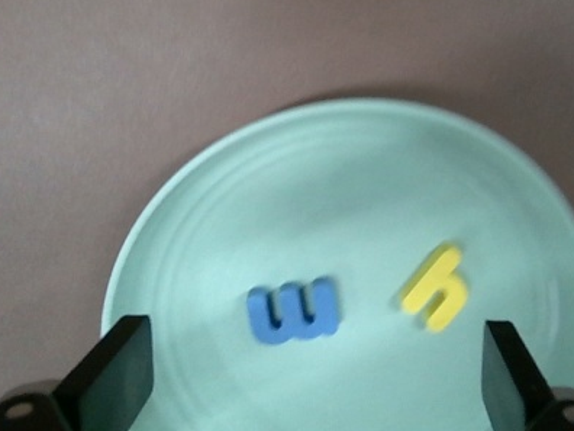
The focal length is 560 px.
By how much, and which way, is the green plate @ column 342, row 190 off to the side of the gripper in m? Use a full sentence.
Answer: The off-center distance of the green plate from the gripper centerline is 0.005 meters to the right.
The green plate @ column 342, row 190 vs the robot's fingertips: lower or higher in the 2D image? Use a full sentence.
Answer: The green plate @ column 342, row 190 is higher in the 2D image.
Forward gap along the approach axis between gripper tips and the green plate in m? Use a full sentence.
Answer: Ignoring sideways offset, the green plate is ahead of the fingertips along the tool axis by 0.072 meters.
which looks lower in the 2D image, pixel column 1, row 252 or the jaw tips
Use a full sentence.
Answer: The jaw tips are lower in the 2D image.
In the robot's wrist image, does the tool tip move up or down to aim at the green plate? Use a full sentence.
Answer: For the fingers to point right at the green plate, the wrist-cam view says move up.
